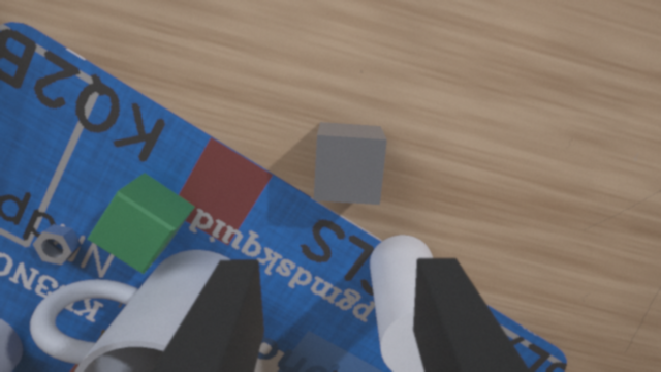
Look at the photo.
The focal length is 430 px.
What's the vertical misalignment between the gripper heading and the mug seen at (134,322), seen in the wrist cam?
Down by 6.6 centimeters
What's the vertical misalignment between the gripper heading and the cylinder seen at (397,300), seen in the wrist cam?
Down by 5.7 centimeters
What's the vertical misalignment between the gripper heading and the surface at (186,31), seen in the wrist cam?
Up by 5.9 centimeters
